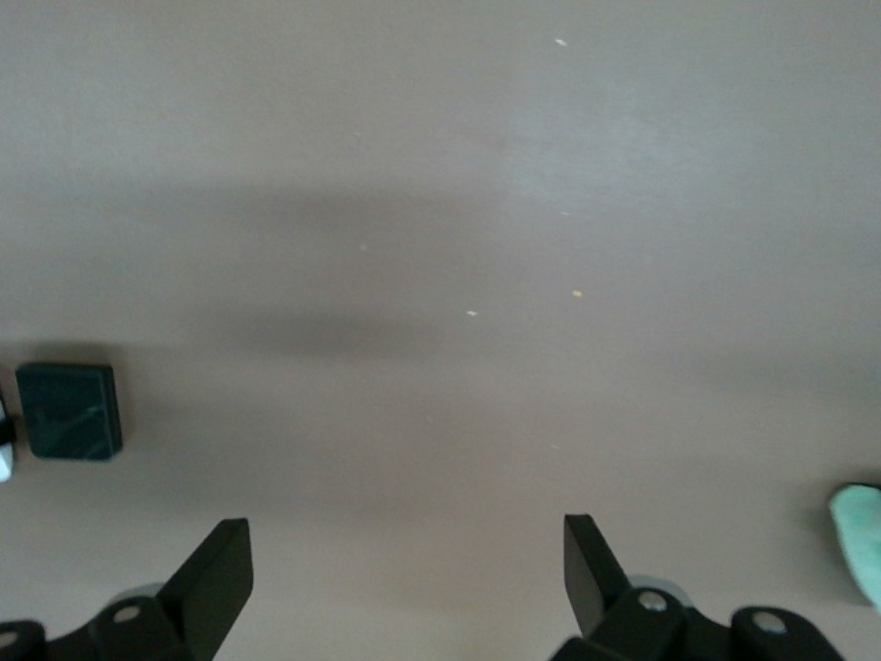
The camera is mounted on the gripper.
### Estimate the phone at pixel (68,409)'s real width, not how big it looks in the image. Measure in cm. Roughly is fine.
8 cm.

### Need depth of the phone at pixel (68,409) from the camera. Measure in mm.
438 mm.

